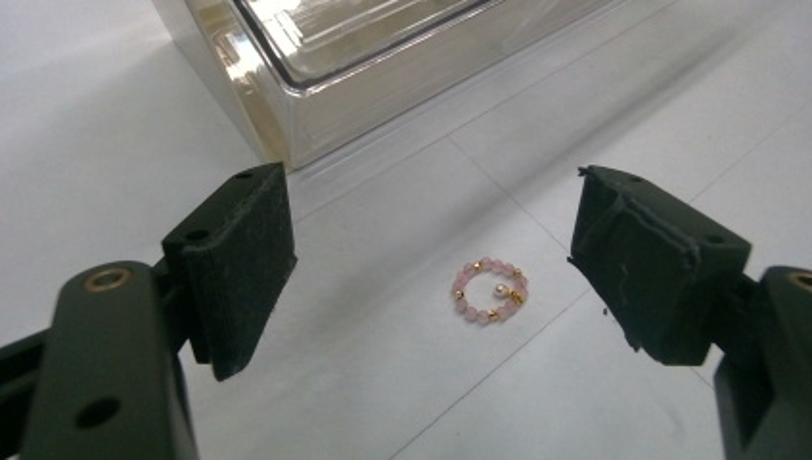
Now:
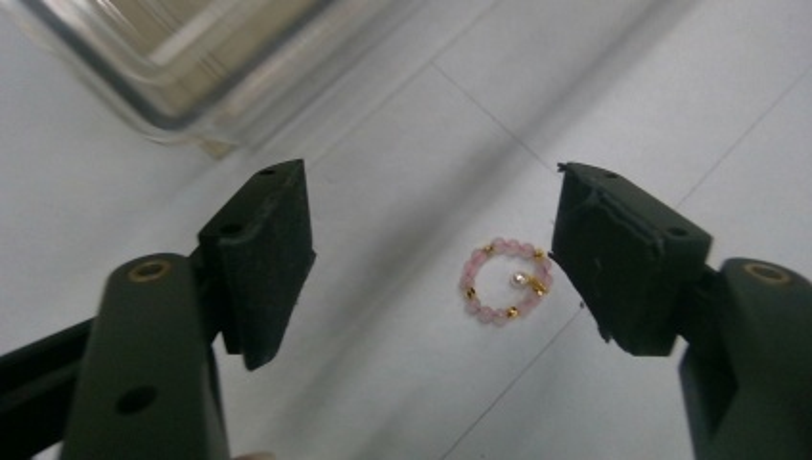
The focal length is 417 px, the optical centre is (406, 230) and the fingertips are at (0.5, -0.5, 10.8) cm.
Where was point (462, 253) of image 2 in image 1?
[456, 266]
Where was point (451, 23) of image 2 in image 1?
[465, 114]
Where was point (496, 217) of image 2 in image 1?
[486, 244]
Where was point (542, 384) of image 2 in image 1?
[516, 377]
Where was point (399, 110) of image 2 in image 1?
[418, 163]
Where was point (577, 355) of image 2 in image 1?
[549, 355]
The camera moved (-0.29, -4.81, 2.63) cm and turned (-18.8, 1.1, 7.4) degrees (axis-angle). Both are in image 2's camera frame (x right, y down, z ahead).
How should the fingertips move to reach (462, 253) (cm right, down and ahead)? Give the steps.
Same point in image 1: (456, 266)
Lens distortion: small
Corrected for the turn = (456, 266) rotated by (18.8, -1.1, -7.4) degrees = (444, 121)
Shift in y = 121 - 253 = -132 px
Pixels from centre = 121 - 230 = -109 px
Depth = (focal length × move down - pixels from centre × move ahead) / shift = (417 × (-4.81) - (-109) × 2.63) / (-132) = (-2005.77 - (-286.67)) / (-132) = -1719.1 / (-132) = 13.0 cm
Right of the camera = (x - centre x) × depth / focal length = (462 - 406) × 13.0 / 417 = 1.7 cm
Down from the camera = (y - centre y) × depth / focal length = (253 - 230) × 13.0 / 417 = 0.7 cm
Offset = (right, down, depth) - fingertips = (1.7, 0.7, 13.0) - (0.5, -0.5, 10.8) = (1.2, 1.2, 2.2) cm
Between the fingers? no
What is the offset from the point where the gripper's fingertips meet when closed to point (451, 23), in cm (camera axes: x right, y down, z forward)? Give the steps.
Same point in image 1: (465, 114)
Lens distortion: small
Corrected for the turn = (465, 114) rotated by (18.8, -1.1, -7.4) degrees = (438, -62)
Shift in y = -62 - 23 = -85 px
Pixels from centre = -62 - 230 = -292 px
Depth = (focal length × move down - pixels from centre × move ahead) / shift = (417 × (-4.81) - (-292) × 2.63) / (-85) = (-2005.77 - (-767.96)) / (-85) = -1237.81 / (-85) = 14.6 cm
Right of the camera = (x - centre x) × depth / focal length = (451 - 406) × 14.6 / 417 = 1.6 cm
Down from the camera = (y - centre y) × depth / focal length = (23 - 230) × 14.6 / 417 = -7.2 cm
Offset = (right, down, depth) - fingertips = (1.6, -7.2, 14.6) - (0.5, -0.5, 10.8) = (1.1, -6.7, 3.8) cm
Between the fingers? no
